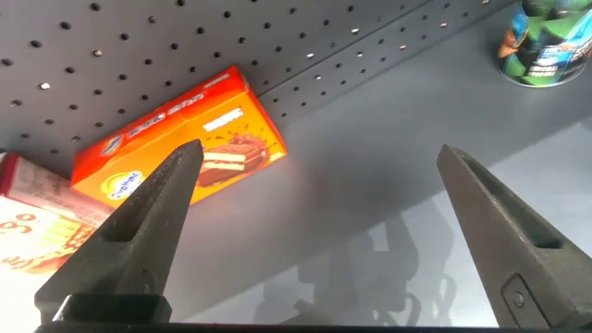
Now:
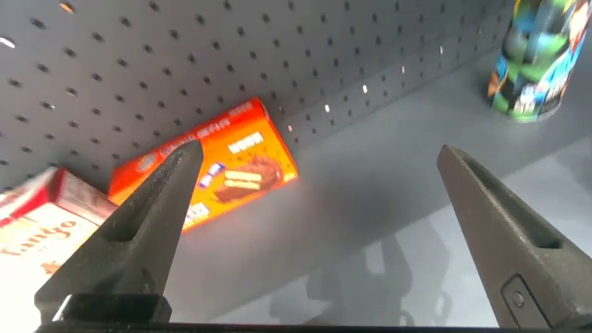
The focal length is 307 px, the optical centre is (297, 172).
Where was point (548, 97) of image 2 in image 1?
[573, 58]
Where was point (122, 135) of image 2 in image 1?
[80, 114]
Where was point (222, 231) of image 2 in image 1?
[205, 217]
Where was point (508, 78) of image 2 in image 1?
[527, 37]
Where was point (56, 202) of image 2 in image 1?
[7, 193]
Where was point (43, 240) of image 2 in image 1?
[1, 235]
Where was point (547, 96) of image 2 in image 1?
[572, 57]
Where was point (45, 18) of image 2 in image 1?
out of view
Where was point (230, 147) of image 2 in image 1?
[206, 125]
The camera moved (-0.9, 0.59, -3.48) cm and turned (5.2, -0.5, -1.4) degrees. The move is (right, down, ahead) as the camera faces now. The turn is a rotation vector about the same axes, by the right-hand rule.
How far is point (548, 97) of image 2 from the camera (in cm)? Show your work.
Same point in image 1: (573, 58)
Lens distortion: small
Corrected for the turn = (573, 58) rotated by (-5.2, 0.5, 1.4) degrees = (572, 95)
Disparity in x = 572 - 548 = 24 px
Pixels from centre = 572 - 297 = 275 px
Depth = (focal length * move right - pixels from centre * move ahead) / disparity = (307 * (-0.9) - 275 * (-3.48)) / 24 = (-276.3 - (-957)) / 24 = 680.7 / 24 = 28.4 cm
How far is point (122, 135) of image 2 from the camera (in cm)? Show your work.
Same point in image 1: (80, 114)
Lens distortion: small
Corrected for the turn = (80, 114) rotated by (-5.2, 0.5, 1.4) degrees = (88, 138)
Disparity in x = 88 - 122 = -34 px
Pixels from centre = 88 - 297 = -209 px
Depth = (focal length * move right - pixels from centre * move ahead) / disparity = (307 * (-0.9) - (-209) * (-3.48)) / (-34) = (-276.3 - 727.32) / (-34) = -1003.62 / (-34) = 29.5 cm
